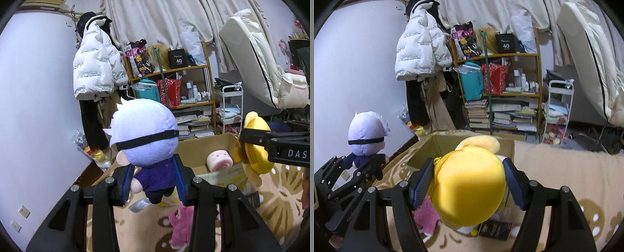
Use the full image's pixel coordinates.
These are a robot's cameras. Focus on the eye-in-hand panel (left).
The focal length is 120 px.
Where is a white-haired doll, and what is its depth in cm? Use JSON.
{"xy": [144, 143], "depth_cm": 9.2}
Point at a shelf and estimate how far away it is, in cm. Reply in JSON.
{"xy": [190, 104], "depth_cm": 98.6}
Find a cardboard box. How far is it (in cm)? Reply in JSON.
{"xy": [203, 147], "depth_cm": 33.8}
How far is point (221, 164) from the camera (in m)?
0.292
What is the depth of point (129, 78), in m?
0.951
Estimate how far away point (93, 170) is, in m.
1.110
